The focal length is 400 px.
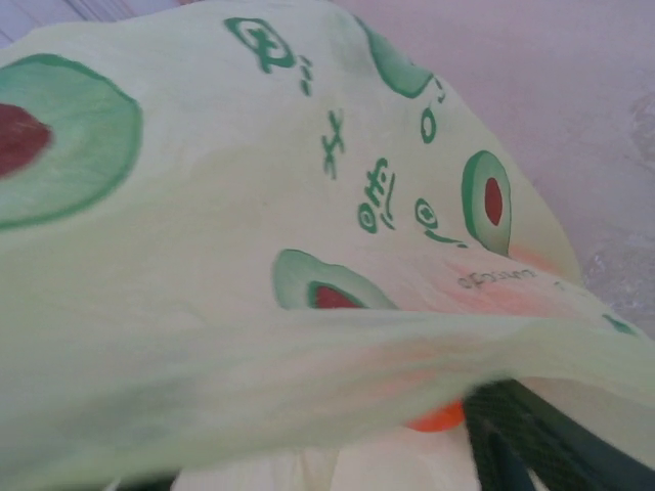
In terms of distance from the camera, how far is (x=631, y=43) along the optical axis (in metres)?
0.34

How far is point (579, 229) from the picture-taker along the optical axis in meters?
0.30

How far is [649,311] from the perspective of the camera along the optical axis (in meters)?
0.26

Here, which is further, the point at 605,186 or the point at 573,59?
the point at 573,59

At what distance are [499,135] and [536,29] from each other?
12.3cm

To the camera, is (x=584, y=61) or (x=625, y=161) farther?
(x=584, y=61)

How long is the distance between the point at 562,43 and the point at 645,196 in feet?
0.54

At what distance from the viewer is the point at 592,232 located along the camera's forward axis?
0.29m

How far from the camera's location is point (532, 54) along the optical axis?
0.37m

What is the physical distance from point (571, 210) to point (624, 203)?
3.5 cm

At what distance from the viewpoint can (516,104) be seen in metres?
0.36

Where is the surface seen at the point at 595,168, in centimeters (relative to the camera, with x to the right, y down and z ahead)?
(21.0, -5.8, 31.1)

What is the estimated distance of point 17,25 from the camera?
1.416 feet

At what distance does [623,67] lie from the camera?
335 mm

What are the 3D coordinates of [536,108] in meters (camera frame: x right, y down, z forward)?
(0.184, -0.116, 0.347)

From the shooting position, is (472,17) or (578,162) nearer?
(578,162)

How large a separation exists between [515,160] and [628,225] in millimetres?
96
